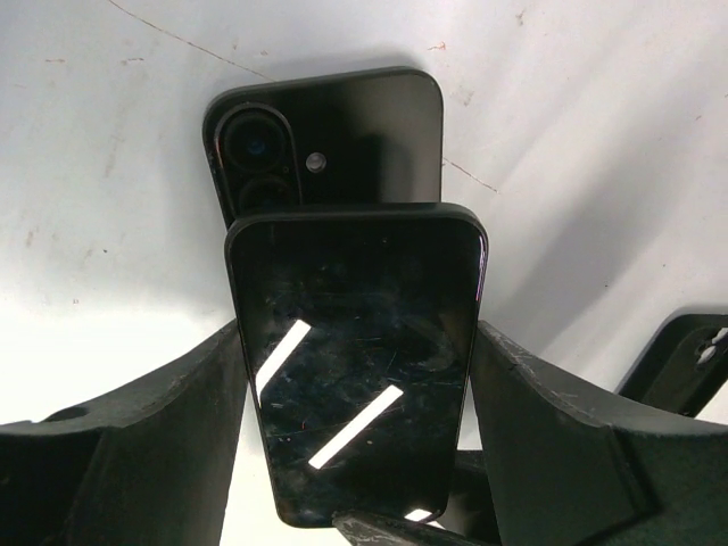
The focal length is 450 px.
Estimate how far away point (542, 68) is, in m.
0.15
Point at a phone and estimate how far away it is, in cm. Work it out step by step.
Pixel: (357, 300)
Opposite edges: (248, 372), (470, 353)
Span in pixels = √((470 − 248)² + (372 − 353)²) = 223 px
True span ≈ 6.9 cm
Depth = focal length × true span ÷ span in pixels = 450 × 6.9 ÷ 223 = 13.9 cm
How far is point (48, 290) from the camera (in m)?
0.13
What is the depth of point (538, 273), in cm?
19.7
